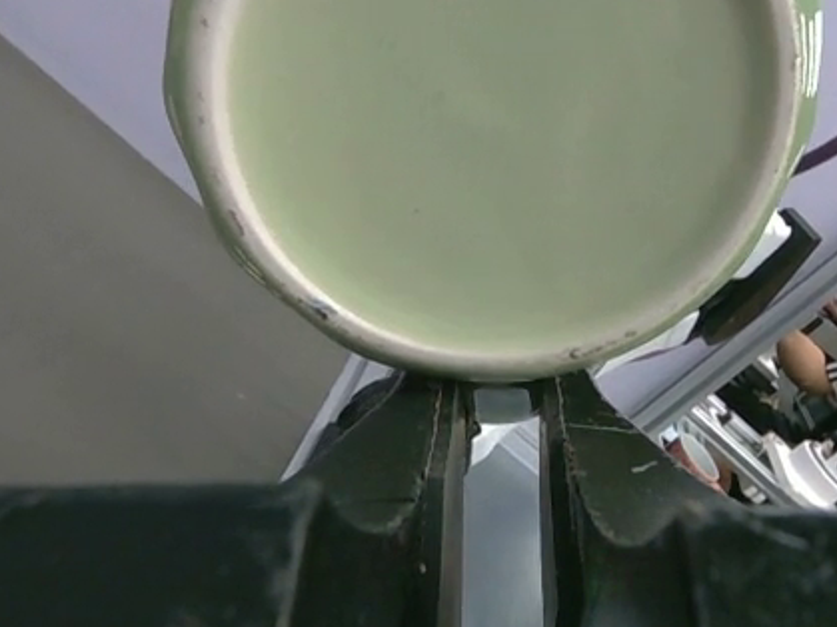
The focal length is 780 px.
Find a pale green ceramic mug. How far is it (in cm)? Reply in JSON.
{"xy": [496, 50], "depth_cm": 9.4}
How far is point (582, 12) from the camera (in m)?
0.094
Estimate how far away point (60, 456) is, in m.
0.464
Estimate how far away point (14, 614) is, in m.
0.031
